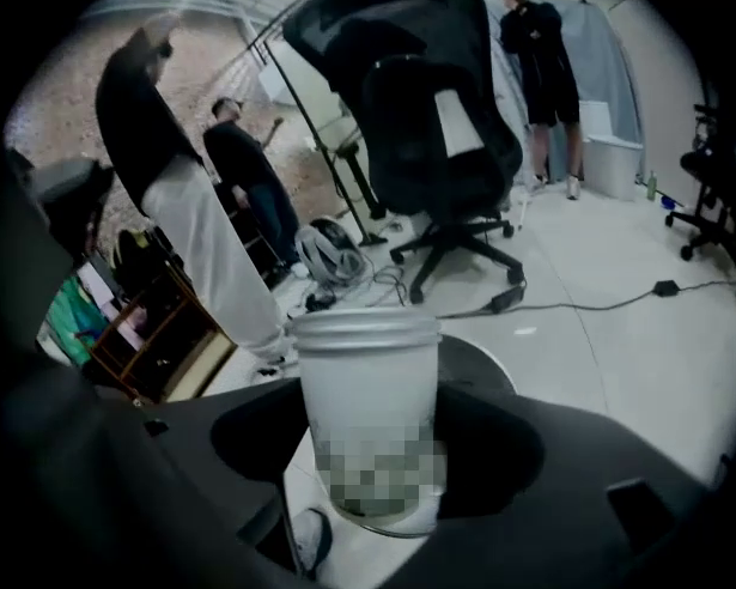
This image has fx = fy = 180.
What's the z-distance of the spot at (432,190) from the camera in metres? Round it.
It's roughly 0.41 meters from the lens.
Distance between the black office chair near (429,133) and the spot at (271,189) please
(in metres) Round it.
It comes to 1.37 meters.
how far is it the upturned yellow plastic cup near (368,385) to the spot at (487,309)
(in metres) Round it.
I don't see any upturned yellow plastic cup in this image.
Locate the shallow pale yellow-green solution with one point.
I don't see a shallow pale yellow-green solution.
